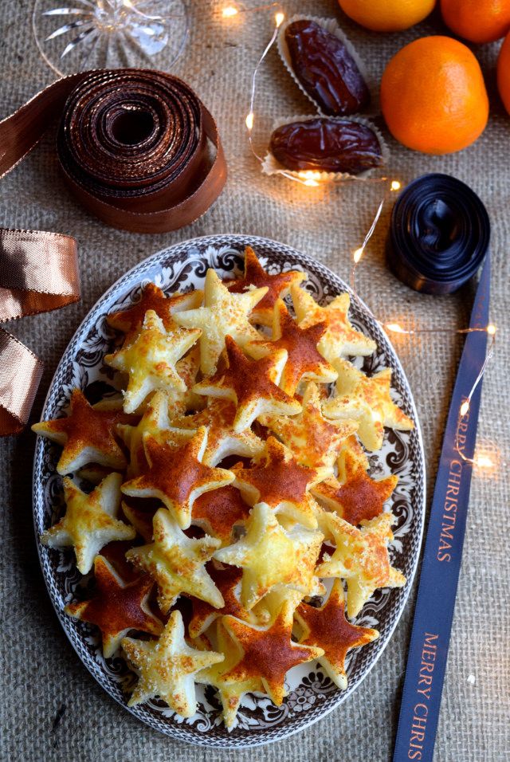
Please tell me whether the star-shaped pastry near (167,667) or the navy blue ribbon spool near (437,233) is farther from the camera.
The navy blue ribbon spool.

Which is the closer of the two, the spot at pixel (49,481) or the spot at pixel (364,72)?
The spot at pixel (49,481).

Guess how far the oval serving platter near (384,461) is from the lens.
~53.2cm.

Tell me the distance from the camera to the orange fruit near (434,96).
~53.8cm.

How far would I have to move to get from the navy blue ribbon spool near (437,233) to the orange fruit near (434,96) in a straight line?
~6.9cm.

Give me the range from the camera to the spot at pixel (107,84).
~52.5cm.

